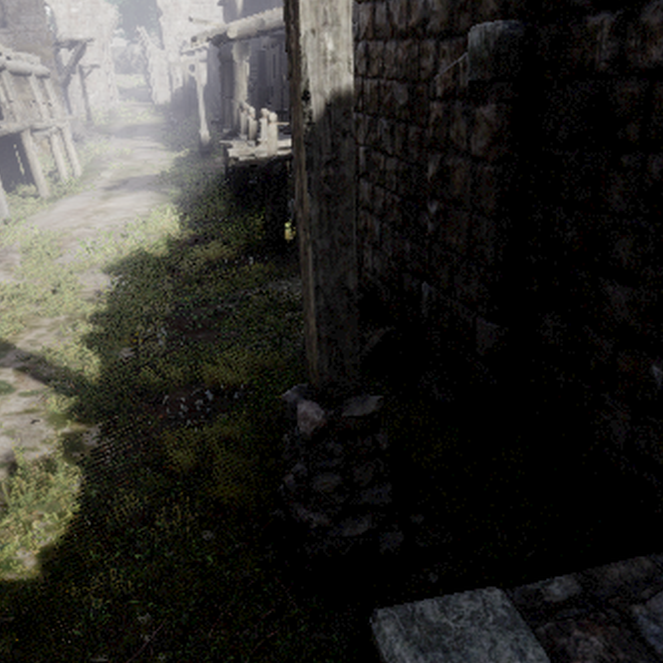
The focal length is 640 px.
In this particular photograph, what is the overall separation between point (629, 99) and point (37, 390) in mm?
6231

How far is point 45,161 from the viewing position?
3580 centimetres

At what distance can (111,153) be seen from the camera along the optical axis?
38.3 meters

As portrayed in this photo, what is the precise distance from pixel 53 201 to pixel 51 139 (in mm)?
7638

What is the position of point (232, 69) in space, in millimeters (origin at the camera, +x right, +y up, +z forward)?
(-3224, 8165, 20789)

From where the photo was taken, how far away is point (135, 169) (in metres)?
31.2

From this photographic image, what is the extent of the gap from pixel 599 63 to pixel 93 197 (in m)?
20.5

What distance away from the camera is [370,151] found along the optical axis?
28.5ft

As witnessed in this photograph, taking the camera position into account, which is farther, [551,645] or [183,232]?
[183,232]

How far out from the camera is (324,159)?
369 cm

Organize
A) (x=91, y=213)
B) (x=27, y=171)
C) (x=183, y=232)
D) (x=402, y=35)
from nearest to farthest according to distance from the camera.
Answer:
(x=402, y=35) < (x=183, y=232) < (x=91, y=213) < (x=27, y=171)

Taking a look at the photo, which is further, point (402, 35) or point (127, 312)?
point (127, 312)

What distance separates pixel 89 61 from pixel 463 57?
63.5 metres

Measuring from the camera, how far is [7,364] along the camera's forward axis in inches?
309

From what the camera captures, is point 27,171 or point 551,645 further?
point 27,171

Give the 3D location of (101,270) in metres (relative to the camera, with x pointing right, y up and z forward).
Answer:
(-4.38, 1.14, 11.96)

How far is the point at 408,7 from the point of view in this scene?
23.2 ft

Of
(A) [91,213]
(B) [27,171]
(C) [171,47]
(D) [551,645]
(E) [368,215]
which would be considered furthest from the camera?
(C) [171,47]

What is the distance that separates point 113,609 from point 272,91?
24.3 m

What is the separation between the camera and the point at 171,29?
6140cm

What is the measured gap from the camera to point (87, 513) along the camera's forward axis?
503cm

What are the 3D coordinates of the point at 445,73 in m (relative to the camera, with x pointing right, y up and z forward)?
(0.96, 2.23, 5.93)

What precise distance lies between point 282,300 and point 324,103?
6860mm
